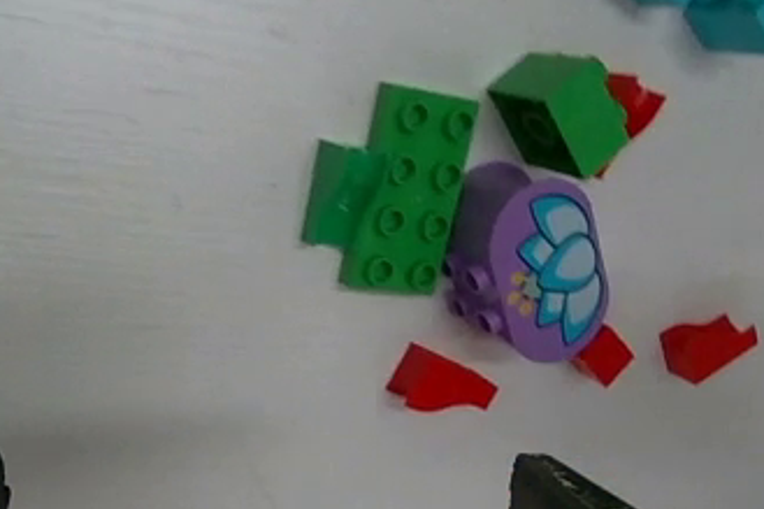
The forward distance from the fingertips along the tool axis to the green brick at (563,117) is 147 mm.
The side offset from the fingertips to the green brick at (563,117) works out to 87 mm right.
